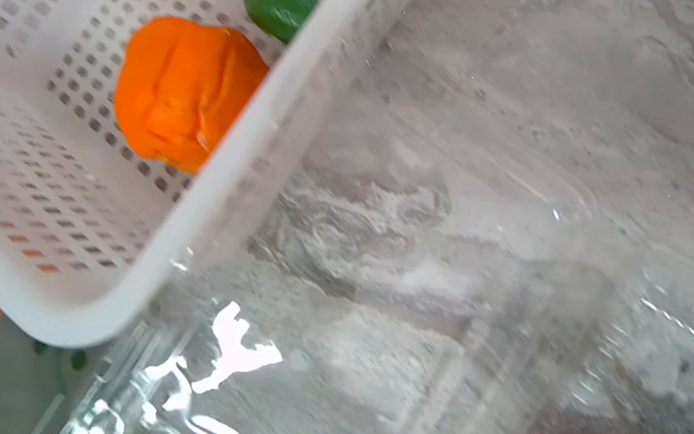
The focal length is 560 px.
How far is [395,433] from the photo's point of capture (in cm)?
27.6

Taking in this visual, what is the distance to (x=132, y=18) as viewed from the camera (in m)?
0.373

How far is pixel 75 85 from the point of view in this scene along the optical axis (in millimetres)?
381

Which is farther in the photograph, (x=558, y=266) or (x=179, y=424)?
(x=179, y=424)

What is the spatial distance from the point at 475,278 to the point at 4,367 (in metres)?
0.222

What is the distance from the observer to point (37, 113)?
368 millimetres

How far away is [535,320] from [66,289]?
0.667ft

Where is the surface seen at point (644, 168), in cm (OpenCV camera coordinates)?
(14.6, -2.2, 26.1)

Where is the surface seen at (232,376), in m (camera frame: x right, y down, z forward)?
(-0.058, 0.079, 0.310)

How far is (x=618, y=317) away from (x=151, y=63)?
0.805 ft

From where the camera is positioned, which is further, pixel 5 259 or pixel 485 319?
pixel 485 319

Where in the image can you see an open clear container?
(300, 427)

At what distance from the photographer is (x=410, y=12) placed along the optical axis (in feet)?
1.045

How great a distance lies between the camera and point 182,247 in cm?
21.0

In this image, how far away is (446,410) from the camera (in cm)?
27.0

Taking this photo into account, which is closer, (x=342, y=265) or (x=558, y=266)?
(x=558, y=266)

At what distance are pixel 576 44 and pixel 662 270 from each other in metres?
0.116

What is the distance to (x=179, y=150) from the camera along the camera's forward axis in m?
0.278
